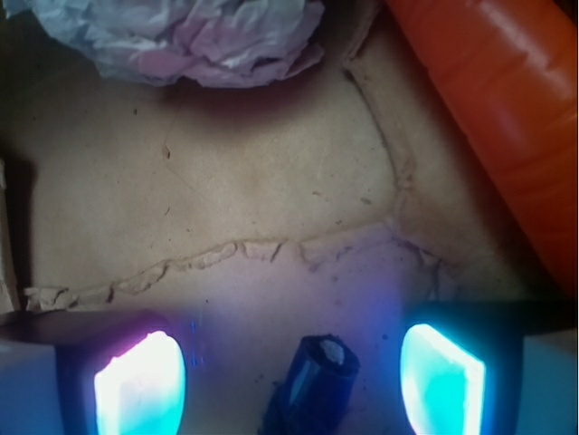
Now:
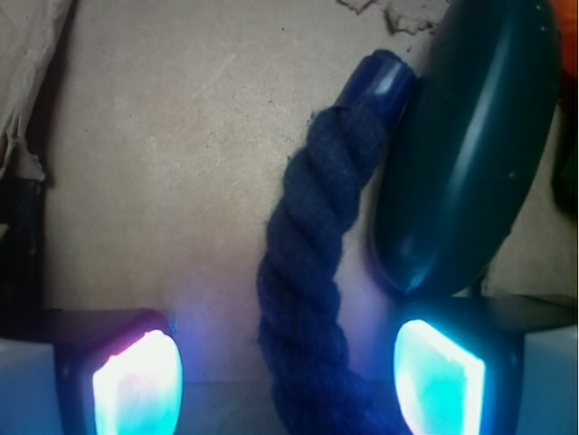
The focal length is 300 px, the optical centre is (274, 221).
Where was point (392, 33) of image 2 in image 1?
[311, 271]
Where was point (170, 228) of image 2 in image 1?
out of view
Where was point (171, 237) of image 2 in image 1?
out of view
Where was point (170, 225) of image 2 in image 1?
out of view
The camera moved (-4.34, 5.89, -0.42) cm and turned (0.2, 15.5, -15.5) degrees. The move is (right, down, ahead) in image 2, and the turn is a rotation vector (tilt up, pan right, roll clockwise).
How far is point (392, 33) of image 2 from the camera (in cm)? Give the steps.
Match in image 1: (311, 271)
Lens distortion: too large to triangulate
Depth ~ 7.3 cm
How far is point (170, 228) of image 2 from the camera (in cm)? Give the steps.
Match in image 1: out of view, so can't triangulate
Depth ~ 6.7 cm
